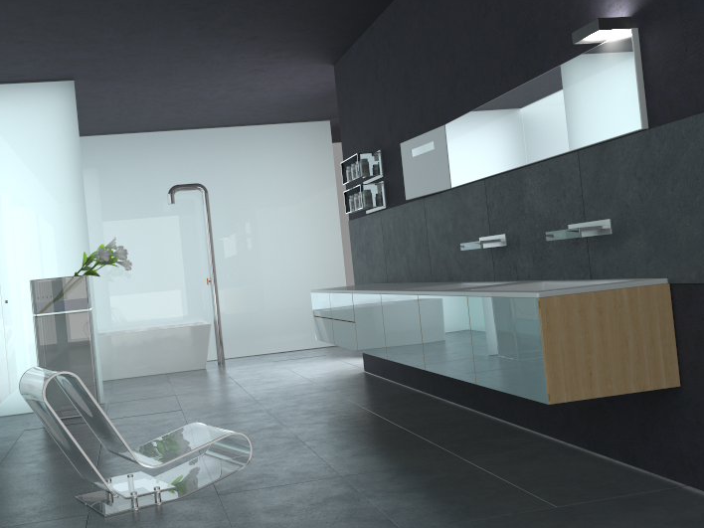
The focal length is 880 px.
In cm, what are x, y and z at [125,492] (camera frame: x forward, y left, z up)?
(525, 136, -137)

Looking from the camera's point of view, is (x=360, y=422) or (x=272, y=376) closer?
(x=360, y=422)

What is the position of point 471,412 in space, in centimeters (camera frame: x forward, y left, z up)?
(739, -99, -123)

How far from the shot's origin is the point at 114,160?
13884 millimetres

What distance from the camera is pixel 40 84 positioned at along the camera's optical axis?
998 centimetres

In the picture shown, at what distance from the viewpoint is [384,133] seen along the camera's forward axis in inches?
359

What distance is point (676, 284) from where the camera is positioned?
4566 millimetres

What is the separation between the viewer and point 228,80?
36.1 ft

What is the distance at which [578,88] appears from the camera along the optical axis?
523 centimetres

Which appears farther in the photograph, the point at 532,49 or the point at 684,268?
the point at 532,49

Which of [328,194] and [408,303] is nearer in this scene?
[408,303]

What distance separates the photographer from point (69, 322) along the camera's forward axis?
30.3ft

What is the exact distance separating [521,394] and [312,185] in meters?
10.3

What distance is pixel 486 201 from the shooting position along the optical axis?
6.72 meters

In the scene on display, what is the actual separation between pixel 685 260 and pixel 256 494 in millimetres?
2757

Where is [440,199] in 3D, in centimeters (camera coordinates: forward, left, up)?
(765, -77, 56)

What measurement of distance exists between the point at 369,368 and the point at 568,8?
6068 millimetres

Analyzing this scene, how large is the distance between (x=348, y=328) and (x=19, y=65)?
4.54 meters

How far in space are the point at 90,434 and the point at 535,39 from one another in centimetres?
524

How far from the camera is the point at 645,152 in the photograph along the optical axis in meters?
4.67

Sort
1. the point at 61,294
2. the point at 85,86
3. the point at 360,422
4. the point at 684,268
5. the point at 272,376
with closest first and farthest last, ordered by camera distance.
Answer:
the point at 684,268 → the point at 360,422 → the point at 61,294 → the point at 85,86 → the point at 272,376

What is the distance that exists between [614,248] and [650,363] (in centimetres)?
78

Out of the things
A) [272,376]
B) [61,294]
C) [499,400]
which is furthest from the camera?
[272,376]
